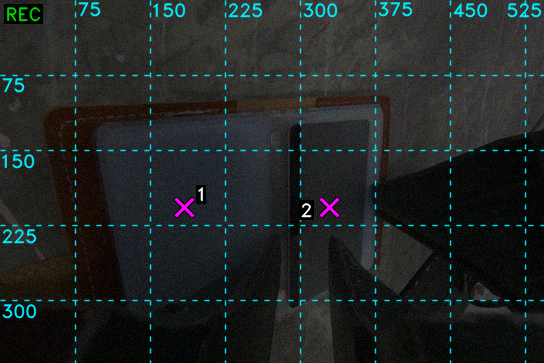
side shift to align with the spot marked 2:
right 1 centimetre
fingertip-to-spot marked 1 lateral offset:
left 4 centimetres
